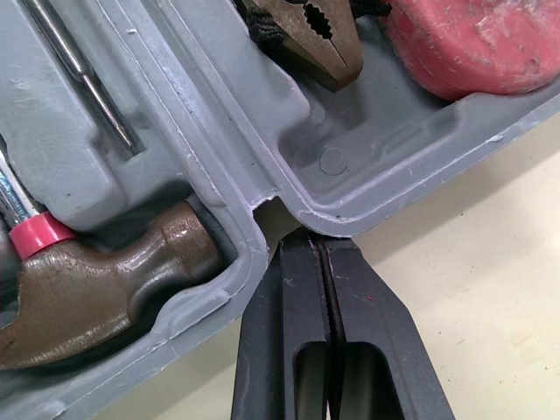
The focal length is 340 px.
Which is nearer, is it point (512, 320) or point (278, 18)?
point (278, 18)

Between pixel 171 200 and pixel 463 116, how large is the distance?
0.078 m

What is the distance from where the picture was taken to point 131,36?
0.085 metres

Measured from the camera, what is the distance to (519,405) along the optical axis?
0.348 ft

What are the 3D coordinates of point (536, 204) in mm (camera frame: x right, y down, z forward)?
(83, -3, 109)

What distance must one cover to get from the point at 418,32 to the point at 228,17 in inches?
1.88

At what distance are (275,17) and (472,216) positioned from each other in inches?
3.31

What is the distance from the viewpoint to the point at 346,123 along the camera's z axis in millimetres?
103

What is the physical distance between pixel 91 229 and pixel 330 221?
0.202 feet

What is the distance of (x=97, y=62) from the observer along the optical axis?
89mm

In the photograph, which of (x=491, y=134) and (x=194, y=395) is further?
(x=194, y=395)

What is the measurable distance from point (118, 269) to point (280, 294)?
42 millimetres

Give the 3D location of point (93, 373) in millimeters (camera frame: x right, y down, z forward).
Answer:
(-44, 38, 81)

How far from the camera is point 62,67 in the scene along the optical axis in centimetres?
8.9

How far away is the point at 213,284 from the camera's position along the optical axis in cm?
8.1

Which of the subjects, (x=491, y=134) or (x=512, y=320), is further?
(x=512, y=320)

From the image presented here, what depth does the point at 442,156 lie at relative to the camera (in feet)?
0.269

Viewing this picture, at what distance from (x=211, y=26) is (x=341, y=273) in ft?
0.227

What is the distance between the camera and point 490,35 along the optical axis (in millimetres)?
80

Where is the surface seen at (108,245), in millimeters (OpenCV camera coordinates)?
(-48, 9, 95)

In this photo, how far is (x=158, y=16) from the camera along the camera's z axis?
0.086m
